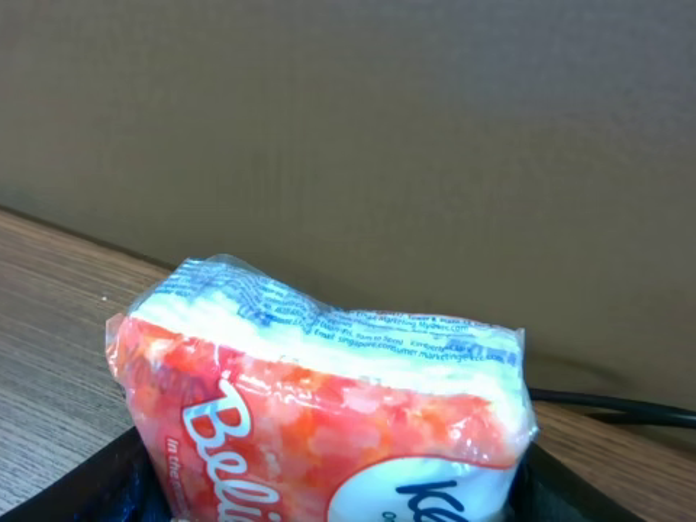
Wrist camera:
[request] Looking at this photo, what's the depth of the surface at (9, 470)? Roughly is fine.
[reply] 8 in
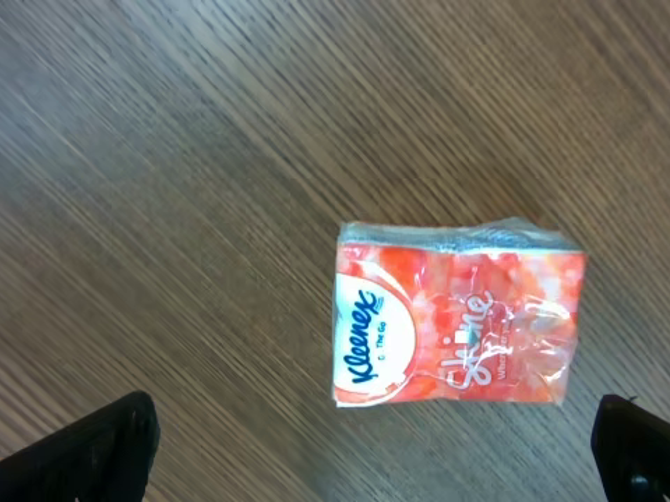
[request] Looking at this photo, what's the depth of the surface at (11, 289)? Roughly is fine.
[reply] 7 in
